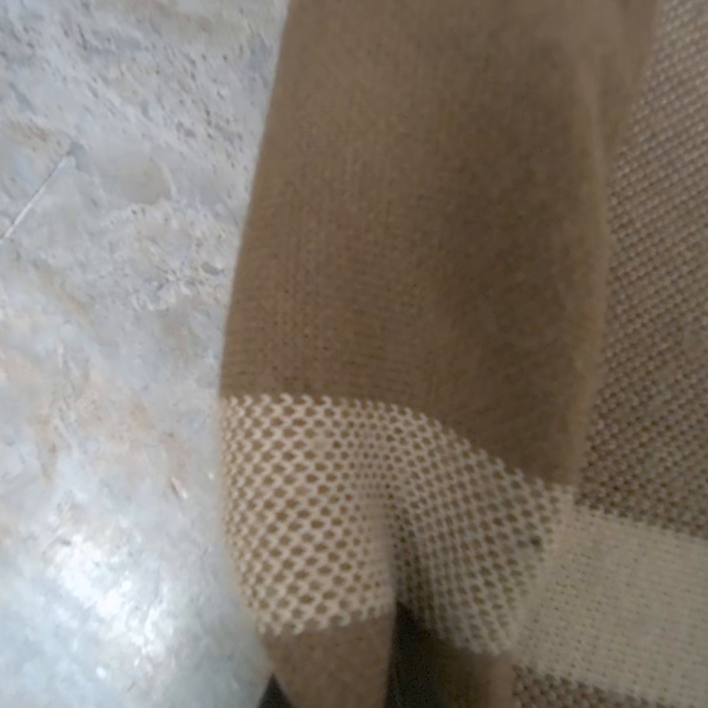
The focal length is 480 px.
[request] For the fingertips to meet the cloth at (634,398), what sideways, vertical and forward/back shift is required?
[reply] right: 5.5cm, up: 3.7cm, forward: 1.9cm
